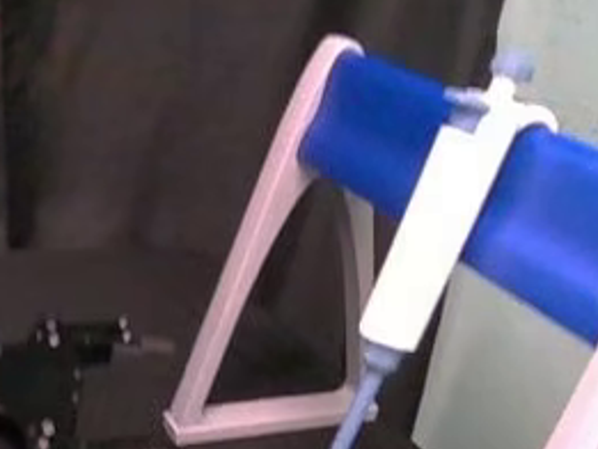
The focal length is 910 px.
Camera distance of the spot at pixel (49, 285)? [millimetres] Answer in a sentence.
Answer: Along the camera's viewing axis, the spot at pixel (49, 285) is 812 mm out.
Range to the spot at pixel (124, 353)? [millimetres] Answer in a sentence.
Answer: Relative to the camera, the spot at pixel (124, 353) sits at a depth of 494 mm.
Give the depth of the spot at pixel (553, 273) relative to the camera. [millimetres] Answer in a sentence.
Answer: The spot at pixel (553, 273) is at a depth of 391 mm.
distance camera the spot at pixel (452, 179)
[millimetres] Answer in a sentence.
Answer: The depth of the spot at pixel (452, 179) is 415 mm.
how far away is the spot at pixel (553, 273) from the spot at pixel (367, 163)
[millimetres] Answer in a sentence.
Answer: Measured point to point, the spot at pixel (367, 163) and the spot at pixel (553, 273) are 147 mm apart.
Tell me the distance from the viewpoint to the spot at pixel (496, 331). [millimetres] Answer in a sentence.
Answer: From where the picture was taken, the spot at pixel (496, 331) is about 1008 mm away.
Find the depth of the spot at pixel (367, 163). [millimetres] Answer in a sentence.
Answer: In camera coordinates, the spot at pixel (367, 163) has a depth of 510 mm.
what is distance of the spot at pixel (37, 230) to the camera
[millimetres] Answer in a sentence.
Answer: The spot at pixel (37, 230) is at a depth of 881 mm.
